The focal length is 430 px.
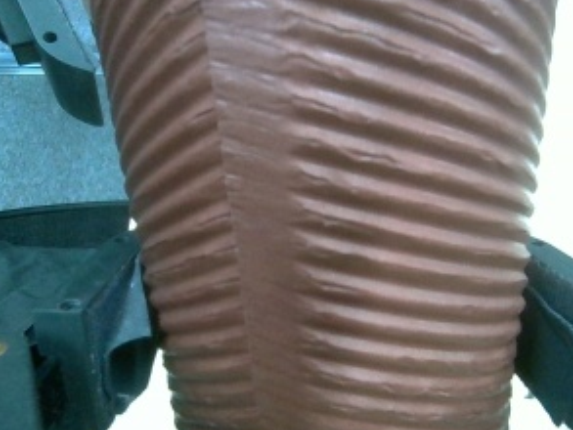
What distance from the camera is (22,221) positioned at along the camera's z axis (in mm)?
417

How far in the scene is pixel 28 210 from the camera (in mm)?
429

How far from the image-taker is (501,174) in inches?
2.43

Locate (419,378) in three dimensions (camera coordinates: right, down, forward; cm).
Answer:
(1.9, 2.3, 6.0)

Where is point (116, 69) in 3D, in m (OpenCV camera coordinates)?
(-0.025, -0.022, 0.063)

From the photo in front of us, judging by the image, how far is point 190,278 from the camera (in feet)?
0.209

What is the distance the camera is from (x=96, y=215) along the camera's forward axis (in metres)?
0.424

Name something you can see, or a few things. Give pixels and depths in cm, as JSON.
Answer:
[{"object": "ribbed wall", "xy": [337, 241], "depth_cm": 5.5}]

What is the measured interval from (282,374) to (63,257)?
1.122 feet

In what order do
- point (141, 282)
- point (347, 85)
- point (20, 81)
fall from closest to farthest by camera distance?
1. point (347, 85)
2. point (141, 282)
3. point (20, 81)

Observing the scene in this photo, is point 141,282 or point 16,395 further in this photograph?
point 141,282

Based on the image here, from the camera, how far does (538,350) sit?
0.077 metres

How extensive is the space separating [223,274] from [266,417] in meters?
0.023

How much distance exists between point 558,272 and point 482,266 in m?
0.022

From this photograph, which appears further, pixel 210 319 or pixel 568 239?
pixel 568 239

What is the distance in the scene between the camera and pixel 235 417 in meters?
0.066

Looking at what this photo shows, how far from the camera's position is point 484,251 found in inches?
2.46
